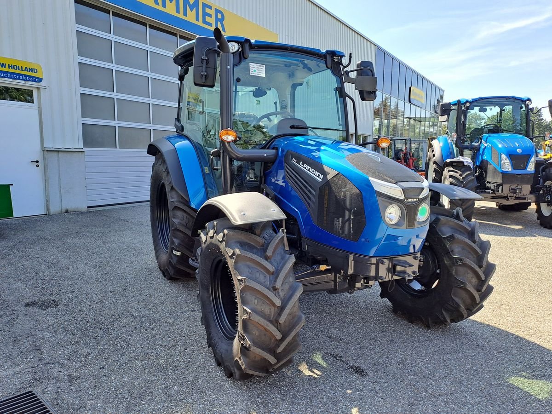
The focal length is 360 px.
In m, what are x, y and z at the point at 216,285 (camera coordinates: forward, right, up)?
(2.60, -0.42, -0.57)

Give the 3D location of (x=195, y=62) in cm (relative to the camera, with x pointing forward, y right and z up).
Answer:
(243, -54, 96)

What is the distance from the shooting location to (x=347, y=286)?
8.23 feet

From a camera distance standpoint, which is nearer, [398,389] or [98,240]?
[398,389]

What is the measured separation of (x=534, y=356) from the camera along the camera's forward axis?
2.65 metres

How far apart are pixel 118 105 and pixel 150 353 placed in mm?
7378

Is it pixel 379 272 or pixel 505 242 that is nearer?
pixel 379 272

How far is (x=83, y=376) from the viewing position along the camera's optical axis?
2.30m

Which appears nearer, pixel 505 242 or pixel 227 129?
pixel 227 129

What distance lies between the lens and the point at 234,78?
114 inches

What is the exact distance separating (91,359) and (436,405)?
223 cm

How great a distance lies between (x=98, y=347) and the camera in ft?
8.59

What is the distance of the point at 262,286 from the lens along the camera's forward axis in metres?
2.02

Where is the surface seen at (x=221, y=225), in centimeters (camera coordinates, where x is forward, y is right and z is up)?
(240, -36, -12)

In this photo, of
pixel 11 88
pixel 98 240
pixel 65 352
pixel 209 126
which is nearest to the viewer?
pixel 65 352

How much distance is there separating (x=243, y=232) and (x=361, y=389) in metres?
1.20

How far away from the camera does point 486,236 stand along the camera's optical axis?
6422 millimetres

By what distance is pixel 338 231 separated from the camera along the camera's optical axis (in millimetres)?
2365

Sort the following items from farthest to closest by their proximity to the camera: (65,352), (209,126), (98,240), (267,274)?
1. (98,240)
2. (209,126)
3. (65,352)
4. (267,274)

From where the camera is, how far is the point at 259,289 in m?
2.00

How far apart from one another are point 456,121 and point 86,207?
28.1 feet

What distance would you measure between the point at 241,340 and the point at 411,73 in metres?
27.6

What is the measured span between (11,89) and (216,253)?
22.1ft
